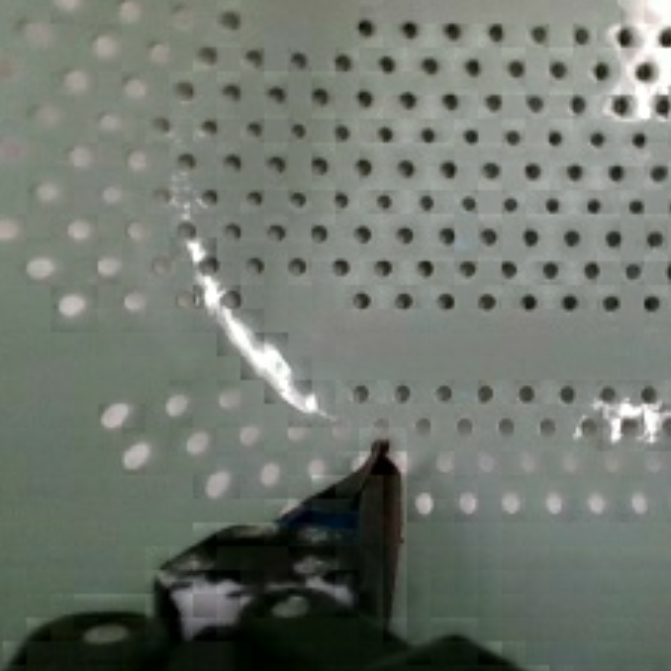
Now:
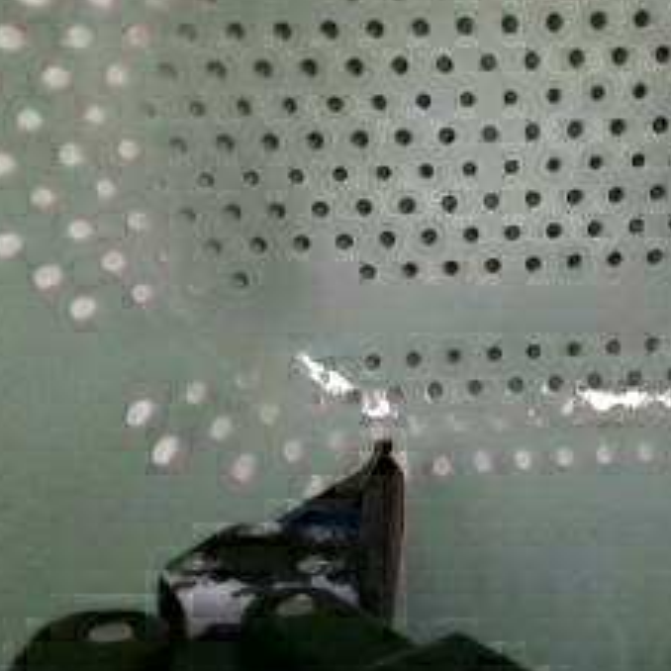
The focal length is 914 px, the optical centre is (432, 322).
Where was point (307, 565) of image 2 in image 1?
on the gripper
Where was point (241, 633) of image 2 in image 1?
on the gripper
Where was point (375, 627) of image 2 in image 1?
on the gripper
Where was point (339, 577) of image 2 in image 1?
on the gripper
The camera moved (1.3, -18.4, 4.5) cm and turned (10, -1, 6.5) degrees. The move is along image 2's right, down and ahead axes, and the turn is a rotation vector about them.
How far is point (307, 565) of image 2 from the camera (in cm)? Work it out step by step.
In image 1: it moves with the camera, so can't triangulate
Depth by eye ~ 11.5 cm
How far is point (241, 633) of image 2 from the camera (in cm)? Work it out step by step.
In image 1: it moves with the camera, so can't triangulate
Depth by eye ~ 10.6 cm
